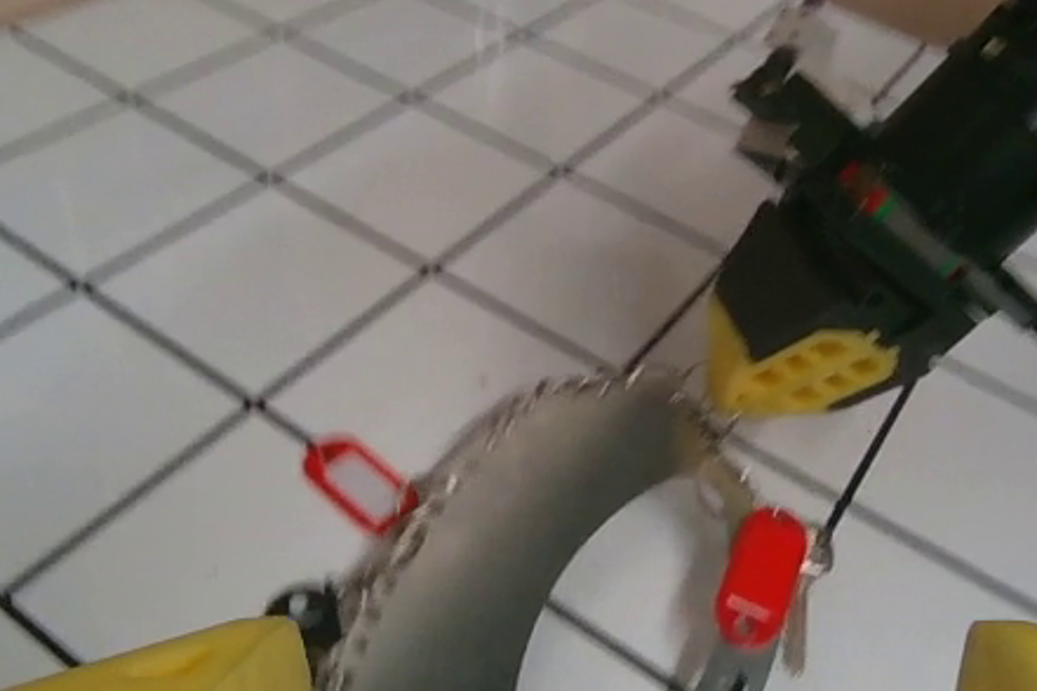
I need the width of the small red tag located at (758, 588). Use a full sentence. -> For the small red tag located at (758, 588), the width is 2.2 centimeters.
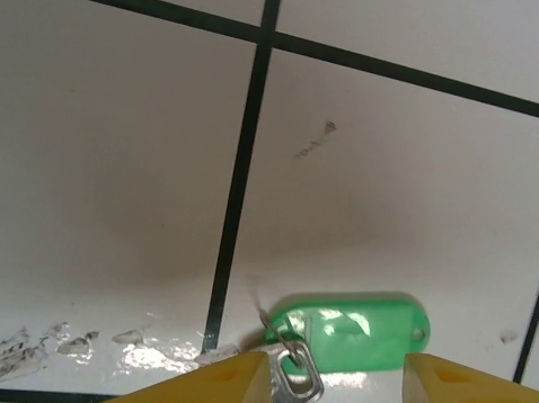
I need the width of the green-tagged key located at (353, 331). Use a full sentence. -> For the green-tagged key located at (353, 331), the width is 2.3 centimeters.
